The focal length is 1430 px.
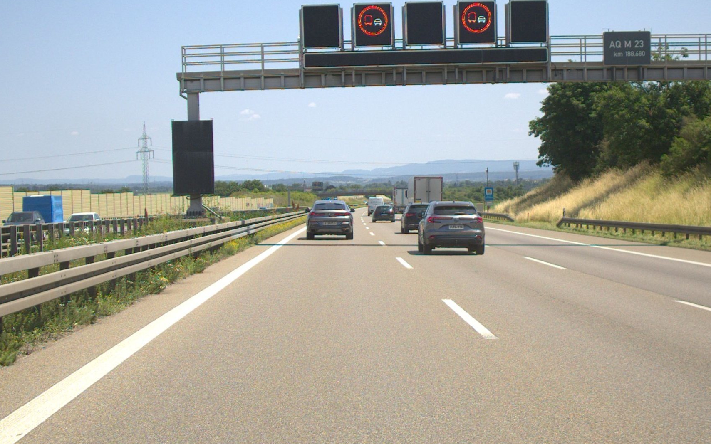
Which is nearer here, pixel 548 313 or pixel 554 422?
pixel 554 422

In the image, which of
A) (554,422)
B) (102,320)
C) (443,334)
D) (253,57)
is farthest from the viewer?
(253,57)

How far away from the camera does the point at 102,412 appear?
10149mm

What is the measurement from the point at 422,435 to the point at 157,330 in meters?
7.64

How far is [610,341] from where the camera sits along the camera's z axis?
15.5m

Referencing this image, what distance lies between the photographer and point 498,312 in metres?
19.3

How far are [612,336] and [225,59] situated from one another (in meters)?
38.4

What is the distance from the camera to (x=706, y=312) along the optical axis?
771 inches

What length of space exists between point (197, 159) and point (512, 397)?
42.4 m

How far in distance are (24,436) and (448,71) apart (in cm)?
4490

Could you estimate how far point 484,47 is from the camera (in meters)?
52.4

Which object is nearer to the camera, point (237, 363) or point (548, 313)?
point (237, 363)

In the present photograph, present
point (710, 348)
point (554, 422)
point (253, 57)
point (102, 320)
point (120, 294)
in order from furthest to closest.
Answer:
point (253, 57) > point (120, 294) > point (102, 320) > point (710, 348) > point (554, 422)

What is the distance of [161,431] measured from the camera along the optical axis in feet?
30.8

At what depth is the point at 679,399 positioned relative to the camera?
11.0 meters

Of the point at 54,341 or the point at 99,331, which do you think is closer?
the point at 54,341

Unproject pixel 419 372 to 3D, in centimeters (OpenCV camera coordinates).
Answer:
(57, 132, 1259)

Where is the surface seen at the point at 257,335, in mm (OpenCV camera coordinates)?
(-1099, 1263, 16003)

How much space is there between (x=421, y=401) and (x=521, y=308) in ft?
31.8

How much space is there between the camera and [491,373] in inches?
498

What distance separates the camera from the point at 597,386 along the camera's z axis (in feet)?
38.6

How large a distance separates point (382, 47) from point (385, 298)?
32.9 meters

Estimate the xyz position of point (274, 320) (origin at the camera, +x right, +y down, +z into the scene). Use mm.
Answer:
(-1016, 1233, 17879)
